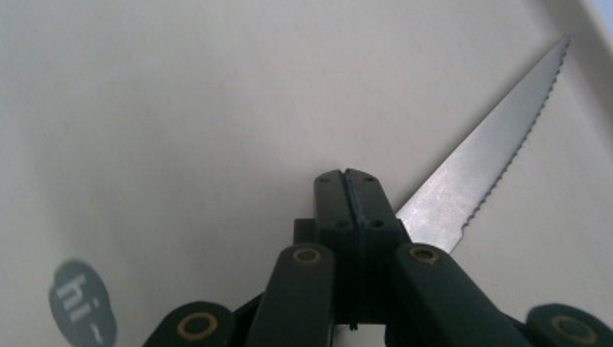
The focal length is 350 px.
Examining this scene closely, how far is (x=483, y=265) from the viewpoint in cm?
10.9

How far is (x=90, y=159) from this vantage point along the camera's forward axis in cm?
11.9

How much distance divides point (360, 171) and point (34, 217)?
0.110 metres

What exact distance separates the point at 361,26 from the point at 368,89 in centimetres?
2.2

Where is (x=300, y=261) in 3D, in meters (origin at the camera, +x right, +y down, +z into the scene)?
(-0.001, 0.017, 0.069)

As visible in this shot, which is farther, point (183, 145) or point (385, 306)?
point (183, 145)

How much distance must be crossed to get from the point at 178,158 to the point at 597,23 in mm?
142

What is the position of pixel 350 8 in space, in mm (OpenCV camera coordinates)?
(15, -57, 121)

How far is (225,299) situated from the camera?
4.42 inches

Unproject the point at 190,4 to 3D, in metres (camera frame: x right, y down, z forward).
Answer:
(-0.041, -0.059, 0.123)

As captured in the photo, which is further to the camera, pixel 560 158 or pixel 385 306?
pixel 560 158

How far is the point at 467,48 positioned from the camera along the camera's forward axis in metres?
0.117

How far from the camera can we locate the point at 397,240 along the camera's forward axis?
76 mm

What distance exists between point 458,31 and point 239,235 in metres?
0.100

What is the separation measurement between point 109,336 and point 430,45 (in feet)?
0.469

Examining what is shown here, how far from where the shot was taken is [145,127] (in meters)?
0.119

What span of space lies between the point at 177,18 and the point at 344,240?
9.9 centimetres

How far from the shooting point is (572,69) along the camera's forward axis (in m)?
0.113

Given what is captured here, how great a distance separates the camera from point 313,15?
12.1 cm

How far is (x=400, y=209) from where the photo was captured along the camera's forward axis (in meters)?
0.105

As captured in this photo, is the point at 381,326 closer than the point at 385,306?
No
